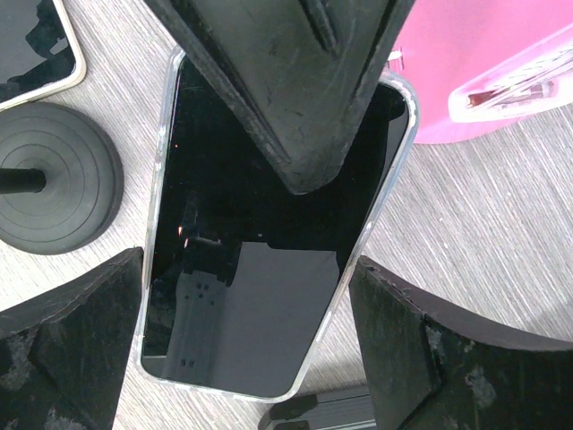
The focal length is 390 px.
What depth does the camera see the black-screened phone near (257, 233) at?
Around 13.5cm.
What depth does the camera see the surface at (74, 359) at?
Around 8.7cm.
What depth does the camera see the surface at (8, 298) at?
Around 28.6cm.
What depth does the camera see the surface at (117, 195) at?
Around 27.9cm.
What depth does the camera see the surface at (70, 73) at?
Around 26.6cm.
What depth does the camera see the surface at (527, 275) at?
Around 33.3cm.
